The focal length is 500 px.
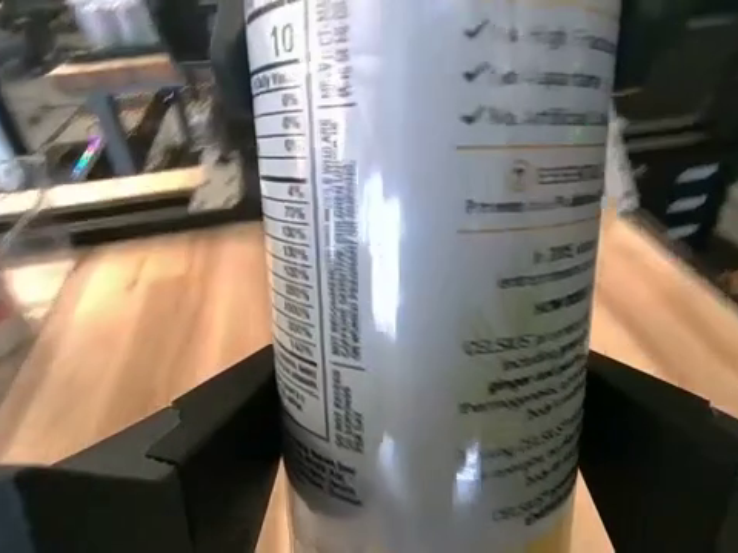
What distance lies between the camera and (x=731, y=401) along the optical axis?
32.0cm

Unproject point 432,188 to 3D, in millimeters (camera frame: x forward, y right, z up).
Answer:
(63, 8, 11)

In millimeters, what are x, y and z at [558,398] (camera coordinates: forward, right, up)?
(75, 29, -19)

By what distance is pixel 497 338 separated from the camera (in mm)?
68

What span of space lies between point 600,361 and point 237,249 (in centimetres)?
49.1

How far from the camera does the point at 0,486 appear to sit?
3.5 cm

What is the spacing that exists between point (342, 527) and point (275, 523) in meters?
0.24

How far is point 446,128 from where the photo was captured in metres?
0.06

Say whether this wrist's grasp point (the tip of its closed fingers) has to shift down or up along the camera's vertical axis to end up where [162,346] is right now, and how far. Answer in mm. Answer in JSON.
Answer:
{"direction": "down", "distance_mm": 39}

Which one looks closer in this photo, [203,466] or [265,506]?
[203,466]

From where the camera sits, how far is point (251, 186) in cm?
60.8

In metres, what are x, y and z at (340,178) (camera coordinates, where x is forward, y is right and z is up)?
(0.067, -0.004, 0.013)

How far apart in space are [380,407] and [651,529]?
0.04 metres

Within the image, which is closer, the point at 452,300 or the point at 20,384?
the point at 452,300

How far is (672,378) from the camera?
0.34 m

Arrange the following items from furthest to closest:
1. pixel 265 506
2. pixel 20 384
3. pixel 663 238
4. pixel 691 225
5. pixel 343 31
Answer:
pixel 691 225
pixel 663 238
pixel 20 384
pixel 265 506
pixel 343 31

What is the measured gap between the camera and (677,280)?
0.43 meters

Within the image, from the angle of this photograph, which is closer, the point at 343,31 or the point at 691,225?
the point at 343,31

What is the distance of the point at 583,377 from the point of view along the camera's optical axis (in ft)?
0.26

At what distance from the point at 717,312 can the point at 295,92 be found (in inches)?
17.43

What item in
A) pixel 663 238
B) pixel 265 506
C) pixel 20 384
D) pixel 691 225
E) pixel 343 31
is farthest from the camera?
pixel 691 225

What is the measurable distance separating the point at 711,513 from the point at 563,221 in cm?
4.2

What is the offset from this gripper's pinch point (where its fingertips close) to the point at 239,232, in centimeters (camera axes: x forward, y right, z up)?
(47.0, -16.3, 7.0)

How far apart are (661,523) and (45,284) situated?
57.8cm

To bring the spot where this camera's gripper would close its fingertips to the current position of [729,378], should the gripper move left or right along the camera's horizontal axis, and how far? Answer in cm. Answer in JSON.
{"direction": "right", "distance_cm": 23.9}

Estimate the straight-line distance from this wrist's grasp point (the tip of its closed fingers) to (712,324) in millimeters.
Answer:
377

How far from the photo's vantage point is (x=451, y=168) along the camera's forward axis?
0.06m
